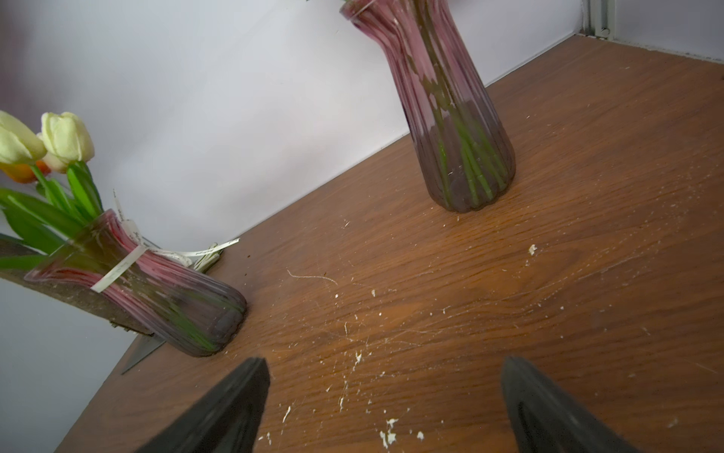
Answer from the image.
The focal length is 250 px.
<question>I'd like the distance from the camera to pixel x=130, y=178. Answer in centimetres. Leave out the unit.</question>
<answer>65.4</answer>
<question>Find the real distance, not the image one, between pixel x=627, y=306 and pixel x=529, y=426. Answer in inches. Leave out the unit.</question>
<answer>5.8</answer>
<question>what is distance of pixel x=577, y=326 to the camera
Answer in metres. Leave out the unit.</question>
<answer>0.174</answer>
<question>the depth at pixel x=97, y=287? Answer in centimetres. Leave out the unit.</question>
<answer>31.0</answer>
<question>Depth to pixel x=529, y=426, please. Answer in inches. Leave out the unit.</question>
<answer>3.2</answer>
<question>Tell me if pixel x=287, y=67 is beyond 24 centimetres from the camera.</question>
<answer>Yes</answer>
